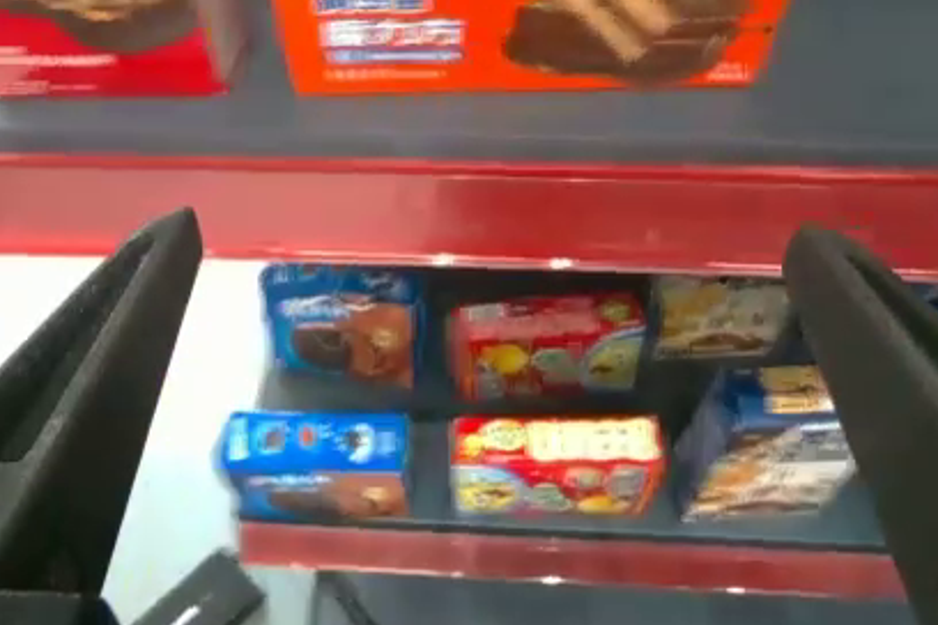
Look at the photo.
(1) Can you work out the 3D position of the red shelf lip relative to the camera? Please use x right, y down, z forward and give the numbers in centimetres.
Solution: (-1.1, -2.5, 24.9)
